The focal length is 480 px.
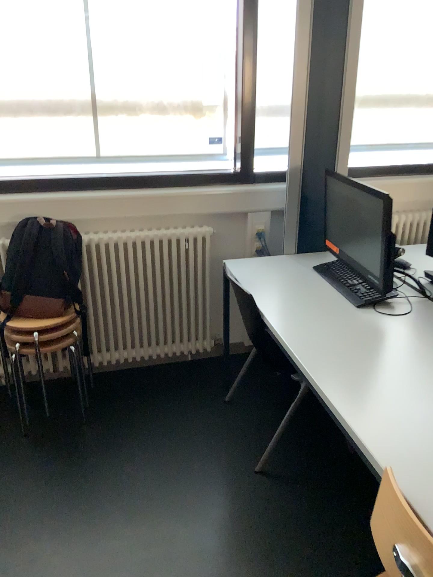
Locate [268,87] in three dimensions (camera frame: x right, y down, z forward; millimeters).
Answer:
(310, -1143, 2830)

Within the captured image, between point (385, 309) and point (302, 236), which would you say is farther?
point (302, 236)

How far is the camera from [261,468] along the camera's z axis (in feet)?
6.82

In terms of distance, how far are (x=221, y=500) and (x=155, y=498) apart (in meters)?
0.26

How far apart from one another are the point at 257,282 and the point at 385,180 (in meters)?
1.19

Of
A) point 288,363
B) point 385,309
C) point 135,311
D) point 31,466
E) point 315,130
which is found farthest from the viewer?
point 135,311

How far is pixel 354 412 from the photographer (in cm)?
129

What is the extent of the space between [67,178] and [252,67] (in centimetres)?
123

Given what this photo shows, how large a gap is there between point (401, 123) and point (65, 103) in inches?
77.2

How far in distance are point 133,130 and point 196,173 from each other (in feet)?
1.34

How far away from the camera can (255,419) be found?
2.41 metres

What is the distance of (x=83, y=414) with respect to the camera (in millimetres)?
2410

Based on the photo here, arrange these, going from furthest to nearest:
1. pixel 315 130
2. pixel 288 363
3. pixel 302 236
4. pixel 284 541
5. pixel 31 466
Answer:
pixel 302 236 > pixel 315 130 > pixel 31 466 > pixel 284 541 > pixel 288 363

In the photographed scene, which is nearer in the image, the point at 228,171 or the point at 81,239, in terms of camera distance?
the point at 81,239

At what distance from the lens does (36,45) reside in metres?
2.35

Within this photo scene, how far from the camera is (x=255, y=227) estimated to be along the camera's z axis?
2.66 metres

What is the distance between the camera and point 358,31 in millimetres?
2270

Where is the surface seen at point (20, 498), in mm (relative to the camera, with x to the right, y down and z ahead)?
(-786, 870, 1938)

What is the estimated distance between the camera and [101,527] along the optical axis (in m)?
1.81

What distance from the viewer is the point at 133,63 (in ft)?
8.03

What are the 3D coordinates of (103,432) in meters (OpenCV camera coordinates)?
(-0.54, 0.72, 2.31)

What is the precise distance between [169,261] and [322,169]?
3.04 ft

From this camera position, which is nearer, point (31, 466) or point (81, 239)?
point (31, 466)
